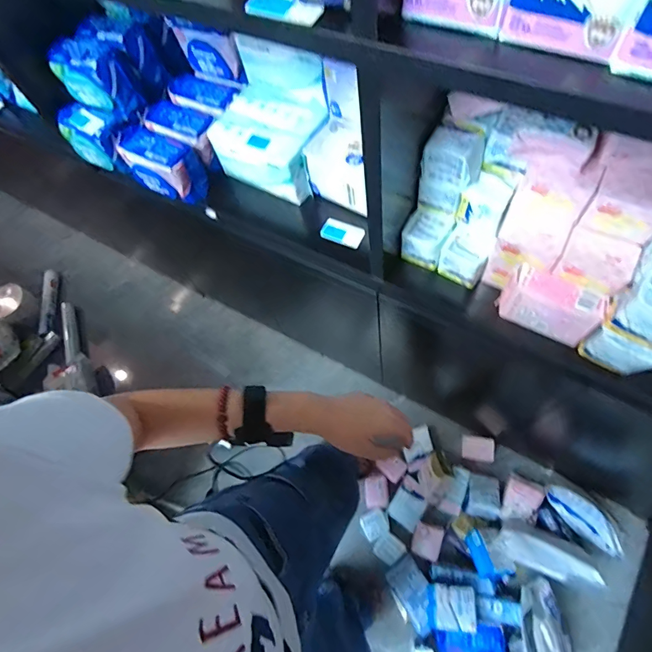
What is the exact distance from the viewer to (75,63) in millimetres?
834

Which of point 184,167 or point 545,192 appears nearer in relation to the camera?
point 545,192

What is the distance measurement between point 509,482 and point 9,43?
1.79m

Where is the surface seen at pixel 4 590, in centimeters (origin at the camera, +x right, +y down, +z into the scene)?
(-11.8, 9.7, 14.9)

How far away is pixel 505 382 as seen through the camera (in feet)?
4.46

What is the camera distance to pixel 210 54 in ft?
2.83

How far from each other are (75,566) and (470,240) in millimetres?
652

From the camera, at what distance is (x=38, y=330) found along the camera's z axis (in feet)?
5.49

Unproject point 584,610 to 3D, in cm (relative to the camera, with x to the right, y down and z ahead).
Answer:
(69.2, 76.2, 101.3)

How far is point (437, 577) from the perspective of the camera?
3.366 ft

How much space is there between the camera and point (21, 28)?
1.05 metres

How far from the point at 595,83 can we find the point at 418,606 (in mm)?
1149

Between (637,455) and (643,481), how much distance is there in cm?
7.9

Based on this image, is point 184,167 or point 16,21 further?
point 16,21

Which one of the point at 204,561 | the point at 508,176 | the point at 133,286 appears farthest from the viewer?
the point at 133,286

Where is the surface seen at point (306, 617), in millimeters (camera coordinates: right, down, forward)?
(-25, 391, 524)

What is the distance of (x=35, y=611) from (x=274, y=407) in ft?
0.86

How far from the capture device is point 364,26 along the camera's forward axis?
36.2 cm

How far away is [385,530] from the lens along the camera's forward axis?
1120 mm

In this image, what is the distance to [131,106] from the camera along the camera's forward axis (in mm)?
892

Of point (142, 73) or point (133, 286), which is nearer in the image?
point (142, 73)

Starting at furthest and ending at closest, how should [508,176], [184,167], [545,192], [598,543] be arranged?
[598,543] > [184,167] > [508,176] > [545,192]

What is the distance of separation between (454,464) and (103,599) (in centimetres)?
116.0
